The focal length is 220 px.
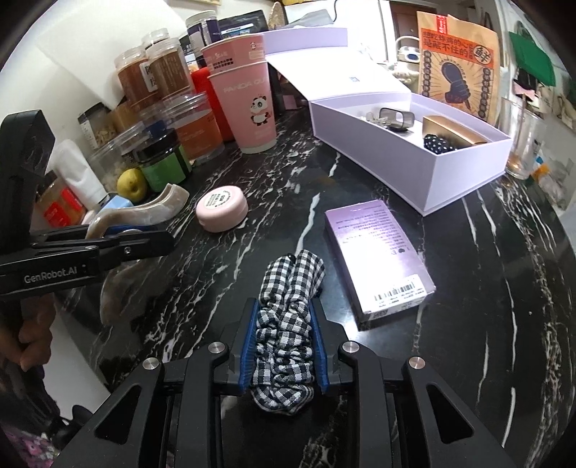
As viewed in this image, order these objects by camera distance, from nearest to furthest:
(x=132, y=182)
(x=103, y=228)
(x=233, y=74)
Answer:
(x=103, y=228), (x=233, y=74), (x=132, y=182)

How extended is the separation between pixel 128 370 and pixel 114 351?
0.027 meters

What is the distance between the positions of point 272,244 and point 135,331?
0.140 meters

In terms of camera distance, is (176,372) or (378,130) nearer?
(176,372)

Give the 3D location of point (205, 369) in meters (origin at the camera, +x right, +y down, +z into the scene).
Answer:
(-0.027, 0.042, 0.064)

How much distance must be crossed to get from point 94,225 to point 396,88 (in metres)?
0.474

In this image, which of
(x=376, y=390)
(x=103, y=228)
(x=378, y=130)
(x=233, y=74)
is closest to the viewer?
(x=376, y=390)

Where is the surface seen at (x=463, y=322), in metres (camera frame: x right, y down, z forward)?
(0.117, 0.050, 0.103)

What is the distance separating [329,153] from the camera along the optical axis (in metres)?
0.268

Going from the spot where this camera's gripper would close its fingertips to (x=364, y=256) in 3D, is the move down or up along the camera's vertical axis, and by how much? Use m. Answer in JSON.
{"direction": "up", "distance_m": 0.029}

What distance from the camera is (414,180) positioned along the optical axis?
163 millimetres

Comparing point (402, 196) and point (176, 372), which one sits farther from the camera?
point (402, 196)

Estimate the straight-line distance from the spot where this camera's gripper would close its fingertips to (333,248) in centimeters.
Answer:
6.2

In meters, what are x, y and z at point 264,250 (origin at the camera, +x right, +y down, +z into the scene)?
(-0.016, 0.004, 0.177)

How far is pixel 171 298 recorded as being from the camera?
0.162 meters

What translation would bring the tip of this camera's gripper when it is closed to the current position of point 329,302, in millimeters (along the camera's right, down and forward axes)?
(28, 0, 8)

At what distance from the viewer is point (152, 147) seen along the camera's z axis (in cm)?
23.7

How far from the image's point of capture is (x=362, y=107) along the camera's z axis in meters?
0.299

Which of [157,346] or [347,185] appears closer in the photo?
[157,346]

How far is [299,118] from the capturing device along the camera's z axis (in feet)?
1.315

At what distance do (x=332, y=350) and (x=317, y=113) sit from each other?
301 millimetres

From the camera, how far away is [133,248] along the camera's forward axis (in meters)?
0.120

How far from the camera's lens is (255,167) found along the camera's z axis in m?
0.276

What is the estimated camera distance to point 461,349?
9.2 cm

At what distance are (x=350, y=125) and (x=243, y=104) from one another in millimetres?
141

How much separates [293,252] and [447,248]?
126 mm

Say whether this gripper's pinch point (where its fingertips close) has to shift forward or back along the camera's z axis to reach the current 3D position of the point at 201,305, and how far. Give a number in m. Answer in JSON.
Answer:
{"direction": "forward", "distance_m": 0.023}
